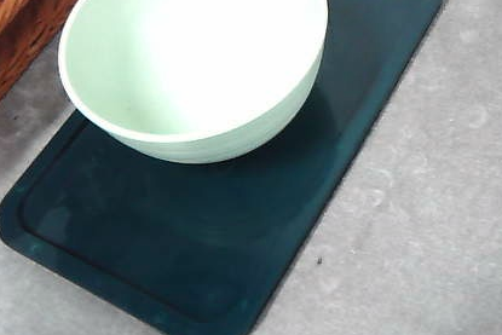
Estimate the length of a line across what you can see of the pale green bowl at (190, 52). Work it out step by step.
Real span ≈ 13.0 cm
Edges: (59, 59), (319, 59)
Span in pixels = 319 - 59 = 260 px
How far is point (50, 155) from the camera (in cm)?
32.0
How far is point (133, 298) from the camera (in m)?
0.273
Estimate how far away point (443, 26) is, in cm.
32.6
